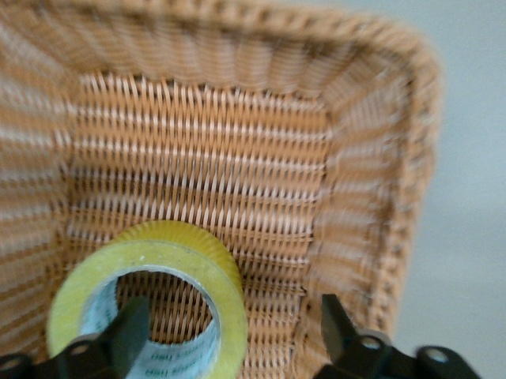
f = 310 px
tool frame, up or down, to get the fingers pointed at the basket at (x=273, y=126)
up
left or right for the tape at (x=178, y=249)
left
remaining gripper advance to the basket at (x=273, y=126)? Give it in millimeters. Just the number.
58
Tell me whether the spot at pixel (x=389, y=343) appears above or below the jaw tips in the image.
below
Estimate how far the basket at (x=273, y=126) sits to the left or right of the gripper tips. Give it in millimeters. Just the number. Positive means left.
-24
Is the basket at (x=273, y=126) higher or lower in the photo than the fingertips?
higher
